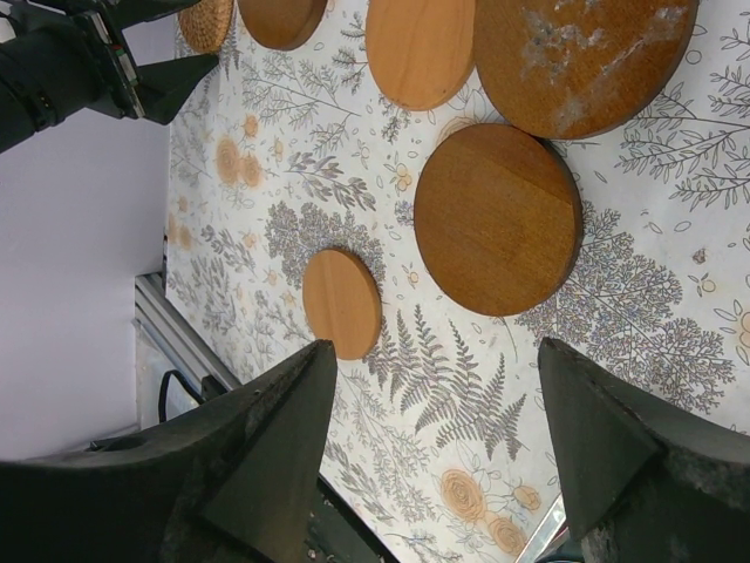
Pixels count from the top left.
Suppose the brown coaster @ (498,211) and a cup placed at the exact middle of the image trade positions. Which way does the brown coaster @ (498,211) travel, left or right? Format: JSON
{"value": "left"}

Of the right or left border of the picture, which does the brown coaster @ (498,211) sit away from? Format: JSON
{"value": "left"}

